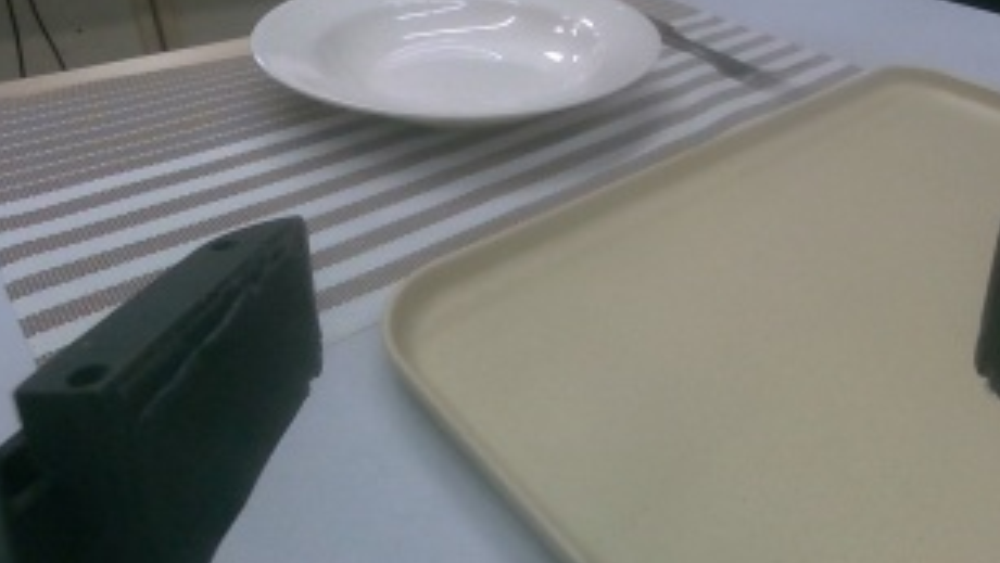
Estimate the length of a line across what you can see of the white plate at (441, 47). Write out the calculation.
Physical size ~ 20.6 cm
Edge pixels: (252, 47), (659, 47)
Apparent size = 659 - 252 = 407 px
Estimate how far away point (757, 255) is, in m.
0.278
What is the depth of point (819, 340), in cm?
24.1
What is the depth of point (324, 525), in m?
0.176
